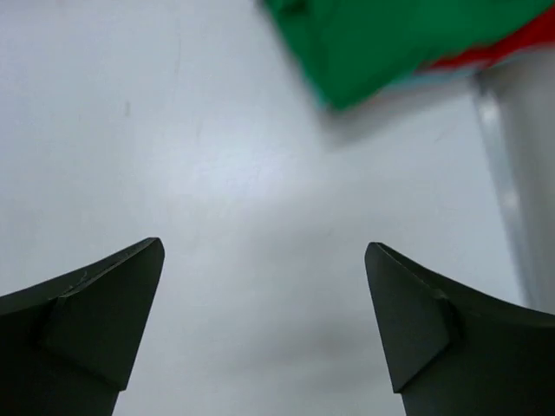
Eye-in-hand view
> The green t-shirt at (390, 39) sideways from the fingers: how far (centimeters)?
right 10.8
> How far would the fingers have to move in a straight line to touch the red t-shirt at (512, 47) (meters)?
0.336
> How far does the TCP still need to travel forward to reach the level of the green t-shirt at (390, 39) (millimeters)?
237
